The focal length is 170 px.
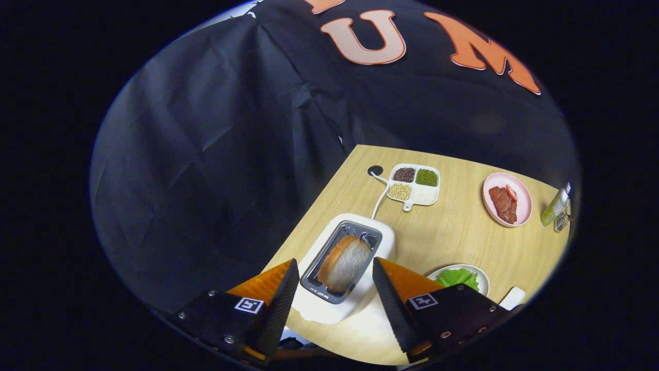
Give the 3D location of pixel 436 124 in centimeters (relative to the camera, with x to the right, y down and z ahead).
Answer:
(41.5, -31.6, 54.1)

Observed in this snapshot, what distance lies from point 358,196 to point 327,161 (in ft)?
1.886

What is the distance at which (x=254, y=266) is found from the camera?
796 mm

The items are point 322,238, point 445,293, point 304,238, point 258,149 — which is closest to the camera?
point 445,293

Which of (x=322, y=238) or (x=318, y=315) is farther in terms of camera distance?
(x=322, y=238)

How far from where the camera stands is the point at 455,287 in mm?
63

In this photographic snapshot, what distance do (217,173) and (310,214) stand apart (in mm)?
486

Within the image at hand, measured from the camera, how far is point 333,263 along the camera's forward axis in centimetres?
18.8

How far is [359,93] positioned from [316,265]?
2.691 ft

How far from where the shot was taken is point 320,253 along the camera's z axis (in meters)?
0.269

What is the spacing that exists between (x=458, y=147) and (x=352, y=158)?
47.3 cm

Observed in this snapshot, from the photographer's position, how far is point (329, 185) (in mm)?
635

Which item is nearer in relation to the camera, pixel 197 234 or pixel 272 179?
pixel 197 234

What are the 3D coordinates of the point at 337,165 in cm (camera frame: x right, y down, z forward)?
(1.9, -19.9, 108.5)

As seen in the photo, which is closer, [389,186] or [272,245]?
[389,186]

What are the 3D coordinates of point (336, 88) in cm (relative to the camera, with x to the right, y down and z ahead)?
(1.3, -61.9, 72.1)

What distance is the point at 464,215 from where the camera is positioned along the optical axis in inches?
14.14

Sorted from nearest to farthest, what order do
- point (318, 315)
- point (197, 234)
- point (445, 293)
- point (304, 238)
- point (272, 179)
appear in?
point (445, 293) < point (318, 315) < point (304, 238) < point (197, 234) < point (272, 179)

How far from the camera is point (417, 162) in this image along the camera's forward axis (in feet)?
1.832

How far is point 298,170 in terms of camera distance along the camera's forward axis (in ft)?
3.221

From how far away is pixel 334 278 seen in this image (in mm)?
187

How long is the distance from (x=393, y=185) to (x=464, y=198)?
232 millimetres

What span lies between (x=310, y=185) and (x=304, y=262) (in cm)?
81.4
